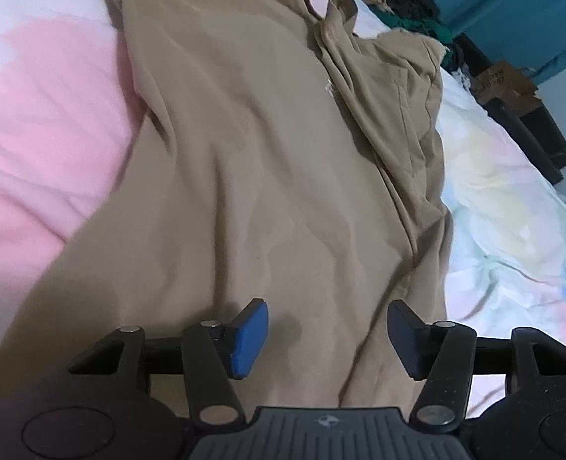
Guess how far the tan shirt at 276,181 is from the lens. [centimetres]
Close to 25.3 cm.
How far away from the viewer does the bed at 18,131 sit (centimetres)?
I'd estimate 16.6 cm.
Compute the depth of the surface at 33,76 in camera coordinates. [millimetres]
Around 180 mm.
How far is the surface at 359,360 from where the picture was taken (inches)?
The depth is 8.8 in.
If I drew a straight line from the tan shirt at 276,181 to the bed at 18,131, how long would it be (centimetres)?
It's about 17.2 cm.
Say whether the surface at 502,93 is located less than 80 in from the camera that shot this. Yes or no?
Yes
